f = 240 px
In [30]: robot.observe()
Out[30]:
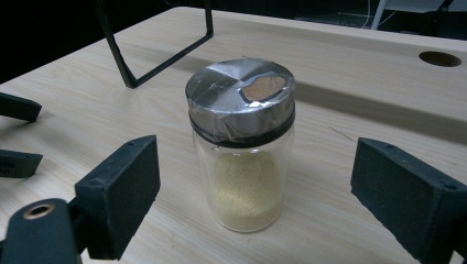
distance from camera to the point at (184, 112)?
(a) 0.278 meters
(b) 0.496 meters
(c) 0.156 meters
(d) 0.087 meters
a

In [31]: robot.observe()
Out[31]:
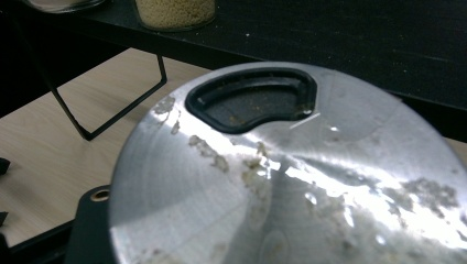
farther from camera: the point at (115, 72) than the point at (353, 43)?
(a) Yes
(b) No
a

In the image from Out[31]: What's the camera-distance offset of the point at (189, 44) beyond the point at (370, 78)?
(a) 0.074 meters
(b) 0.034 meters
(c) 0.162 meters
b

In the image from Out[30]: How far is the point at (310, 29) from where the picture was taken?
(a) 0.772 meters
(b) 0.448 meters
b

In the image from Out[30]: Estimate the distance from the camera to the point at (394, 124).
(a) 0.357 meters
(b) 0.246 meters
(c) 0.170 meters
b

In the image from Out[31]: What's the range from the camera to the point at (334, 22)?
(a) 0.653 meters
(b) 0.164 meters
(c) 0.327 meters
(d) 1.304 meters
b

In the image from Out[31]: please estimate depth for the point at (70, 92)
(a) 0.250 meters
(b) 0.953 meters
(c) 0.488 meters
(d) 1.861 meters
c

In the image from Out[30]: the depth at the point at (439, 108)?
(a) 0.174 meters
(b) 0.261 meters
b

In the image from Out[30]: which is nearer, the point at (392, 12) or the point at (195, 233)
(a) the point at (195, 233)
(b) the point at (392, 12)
a

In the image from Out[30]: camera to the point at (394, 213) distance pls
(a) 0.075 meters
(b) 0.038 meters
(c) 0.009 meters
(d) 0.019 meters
a

